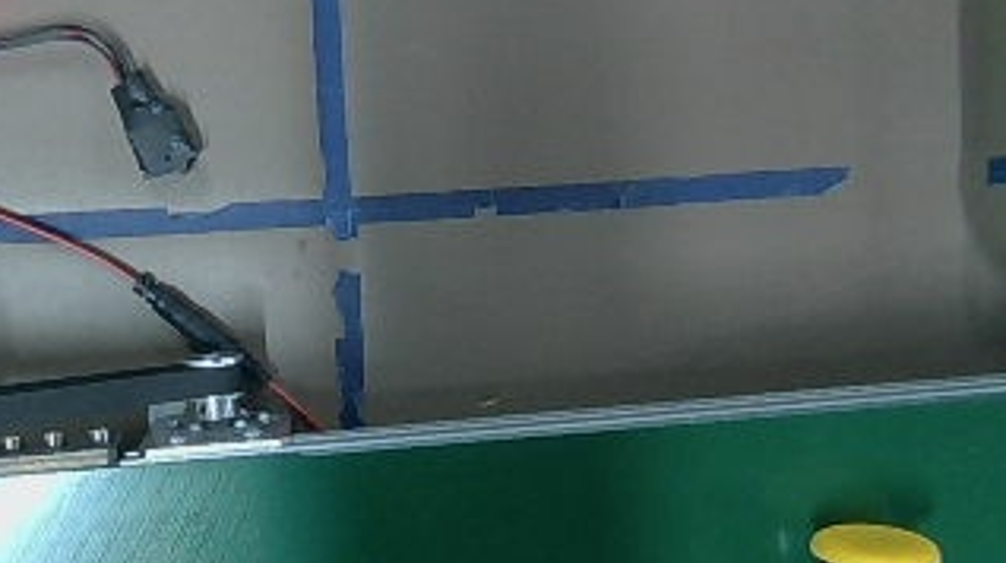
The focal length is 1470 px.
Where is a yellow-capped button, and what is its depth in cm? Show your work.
Pixel: (865, 548)
Opposite edges: (811, 550), (941, 550)
Span in the image = 941 - 811 = 130 px
Real span ≈ 4.1 cm
Distance from the camera = focal length × real span / span in the image = 1470 × 4.1 / 130 = 46.4 cm
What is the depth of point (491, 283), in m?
0.537
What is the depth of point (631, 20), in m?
0.526
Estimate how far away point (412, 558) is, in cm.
47.4
